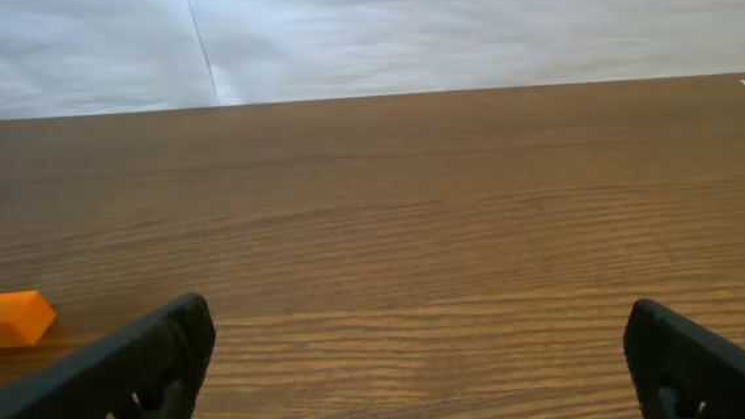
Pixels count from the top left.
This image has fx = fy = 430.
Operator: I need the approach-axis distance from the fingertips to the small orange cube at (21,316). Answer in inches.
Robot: 5.2 inches
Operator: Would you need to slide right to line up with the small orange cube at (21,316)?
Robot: no
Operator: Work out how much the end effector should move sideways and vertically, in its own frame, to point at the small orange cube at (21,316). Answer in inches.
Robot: 10.4 inches left, then 5.3 inches down
